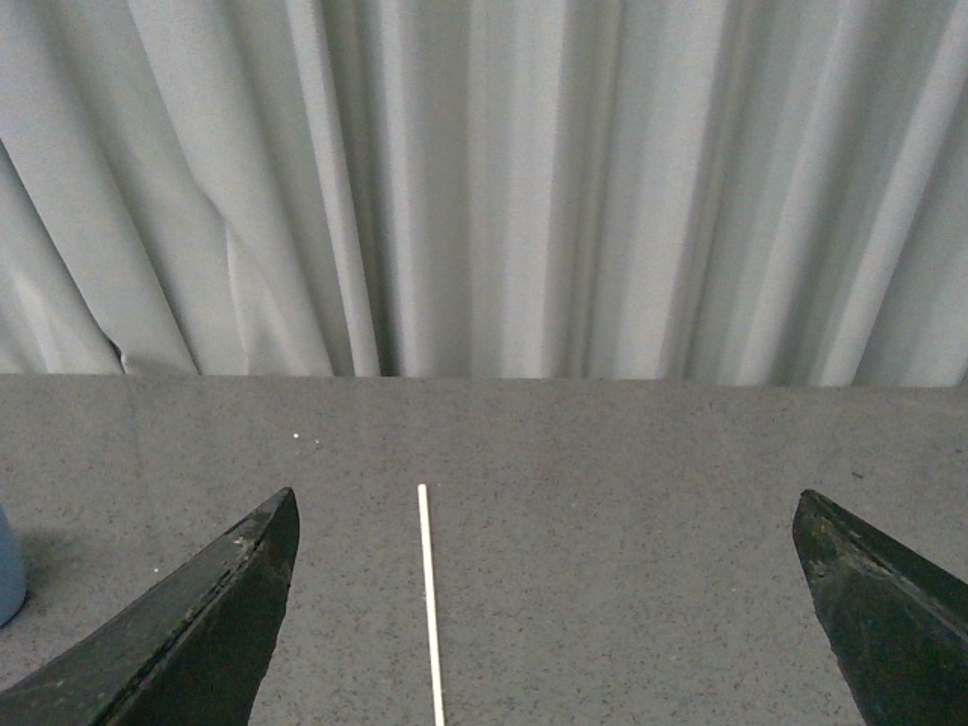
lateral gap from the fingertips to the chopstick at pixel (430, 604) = left by 46 mm
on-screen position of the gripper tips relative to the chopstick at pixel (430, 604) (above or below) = above
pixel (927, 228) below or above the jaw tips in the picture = above
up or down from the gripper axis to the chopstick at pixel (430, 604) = down
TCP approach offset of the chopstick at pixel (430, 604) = 204 mm
